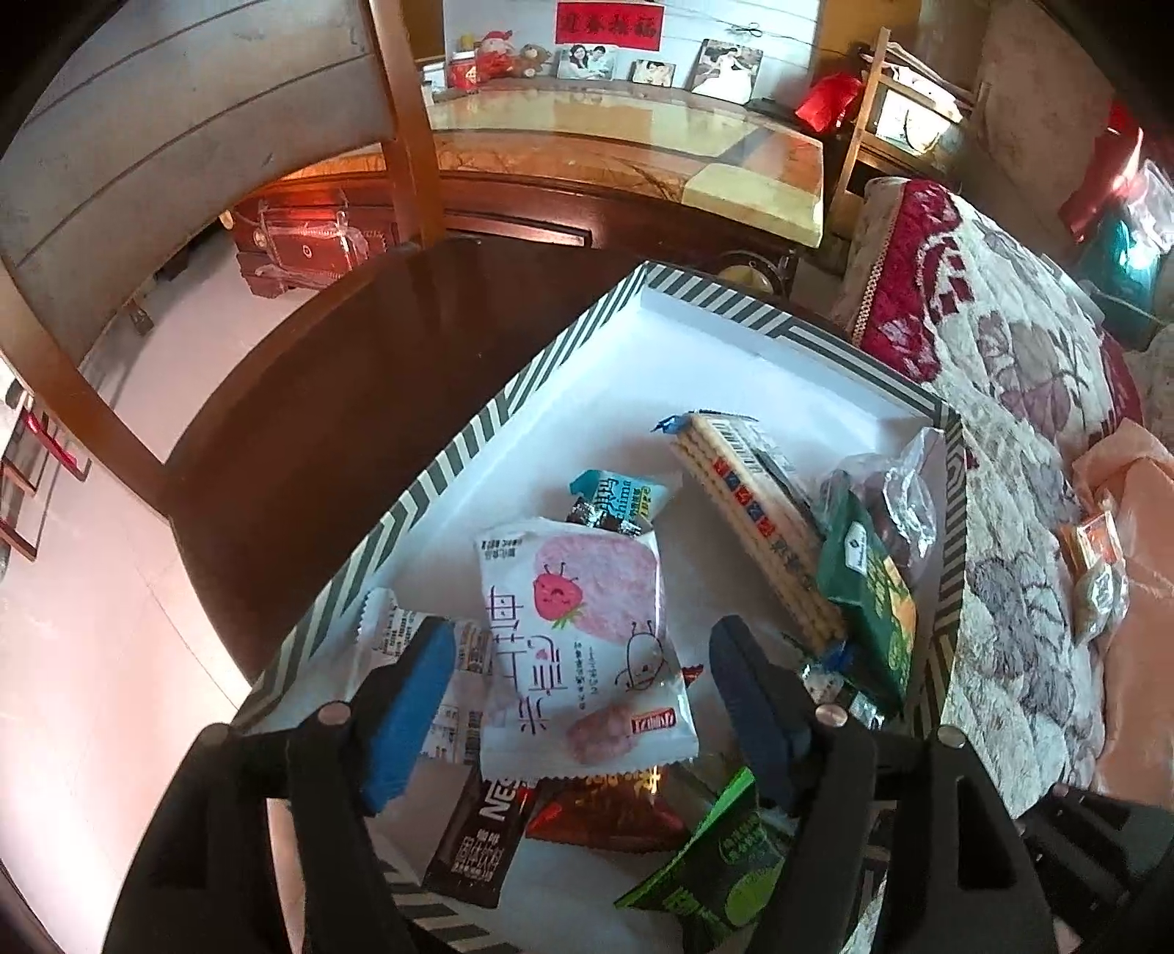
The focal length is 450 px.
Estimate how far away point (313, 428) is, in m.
0.227
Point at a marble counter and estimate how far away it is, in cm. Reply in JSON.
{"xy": [624, 140], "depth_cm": 49.0}
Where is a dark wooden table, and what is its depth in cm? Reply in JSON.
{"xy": [331, 412], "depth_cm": 23.4}
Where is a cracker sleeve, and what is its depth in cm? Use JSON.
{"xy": [770, 526], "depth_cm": 15.4}
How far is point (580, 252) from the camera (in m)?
0.323
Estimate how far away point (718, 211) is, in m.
0.404
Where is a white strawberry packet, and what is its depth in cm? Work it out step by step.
Location: (580, 639)
Edges: (491, 653), (666, 639)
Size in the image = √((666 - 491)² + (653 - 639)²) = 176 px
Real size ≈ 4.8 cm
Depth = focal length · real size / size in the image = 450 · 4.8 / 176 = 12.3 cm
